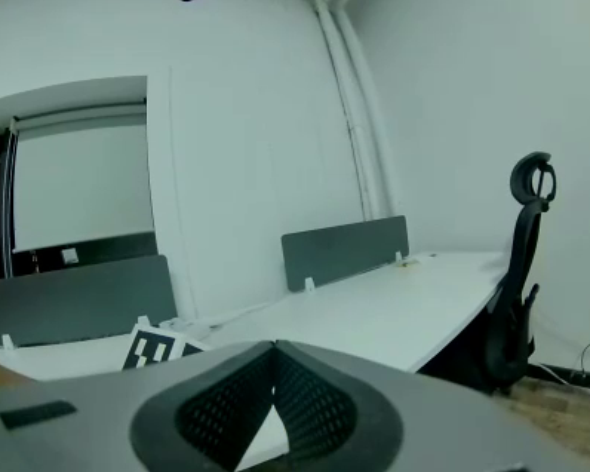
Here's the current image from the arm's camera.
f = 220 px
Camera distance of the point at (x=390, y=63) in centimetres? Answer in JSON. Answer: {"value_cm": 123.1}
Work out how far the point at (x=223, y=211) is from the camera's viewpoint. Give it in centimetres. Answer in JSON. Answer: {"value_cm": 87.9}
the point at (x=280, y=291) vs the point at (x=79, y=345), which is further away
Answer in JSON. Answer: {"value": "point at (x=280, y=291)"}
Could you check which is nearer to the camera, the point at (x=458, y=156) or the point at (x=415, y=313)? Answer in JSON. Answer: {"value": "point at (x=415, y=313)"}
